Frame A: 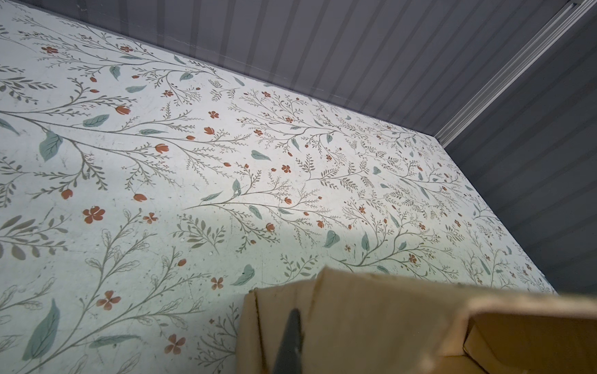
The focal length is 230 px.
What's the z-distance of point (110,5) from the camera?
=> approximately 15.8 in
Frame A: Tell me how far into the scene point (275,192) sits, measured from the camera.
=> approximately 13.0 in
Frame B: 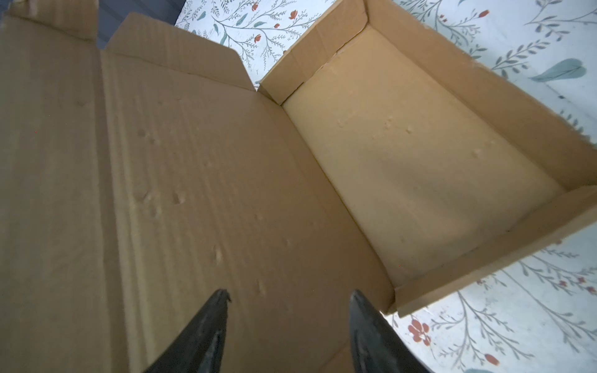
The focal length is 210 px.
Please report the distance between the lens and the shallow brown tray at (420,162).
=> approximately 8.7 in
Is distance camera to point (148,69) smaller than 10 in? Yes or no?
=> yes
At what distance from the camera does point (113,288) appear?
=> approximately 3.7 in
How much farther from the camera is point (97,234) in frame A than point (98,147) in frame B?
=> 3.6 in
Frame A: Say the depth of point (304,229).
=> approximately 12.3 in
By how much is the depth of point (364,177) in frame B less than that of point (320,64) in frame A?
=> 12.3 in
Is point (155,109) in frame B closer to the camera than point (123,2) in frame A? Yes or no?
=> yes
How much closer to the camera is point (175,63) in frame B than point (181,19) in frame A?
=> 9.2 in
